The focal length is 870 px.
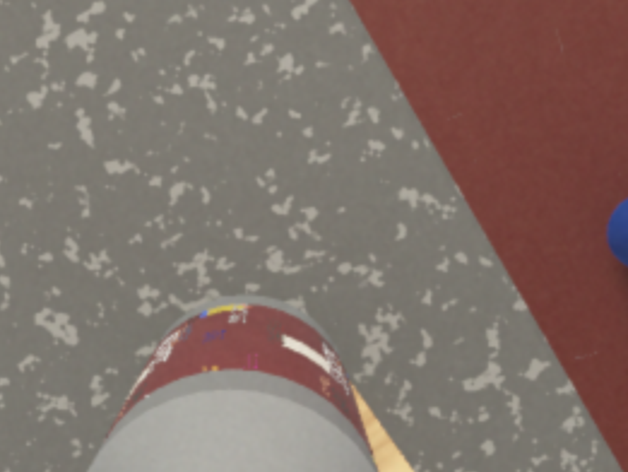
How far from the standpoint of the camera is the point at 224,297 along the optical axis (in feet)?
0.84

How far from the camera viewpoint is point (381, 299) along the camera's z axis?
0.26 meters

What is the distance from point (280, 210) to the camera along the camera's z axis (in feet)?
0.84

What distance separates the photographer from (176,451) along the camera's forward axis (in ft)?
0.49

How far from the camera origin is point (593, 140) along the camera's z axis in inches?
40.87

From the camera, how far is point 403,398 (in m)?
0.26

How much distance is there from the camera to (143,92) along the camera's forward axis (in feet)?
0.82

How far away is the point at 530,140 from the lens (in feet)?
3.39
